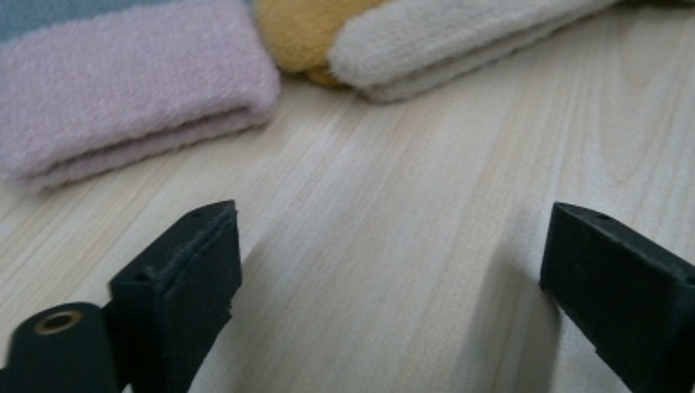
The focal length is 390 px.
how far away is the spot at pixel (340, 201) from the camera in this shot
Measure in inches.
4.5
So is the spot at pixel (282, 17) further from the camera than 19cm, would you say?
No
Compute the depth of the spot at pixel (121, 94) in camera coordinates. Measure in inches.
4.3
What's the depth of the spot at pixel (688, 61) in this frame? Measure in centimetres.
13.9
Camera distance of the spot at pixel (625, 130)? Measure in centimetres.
12.6
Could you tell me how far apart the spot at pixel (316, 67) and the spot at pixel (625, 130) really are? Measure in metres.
0.104
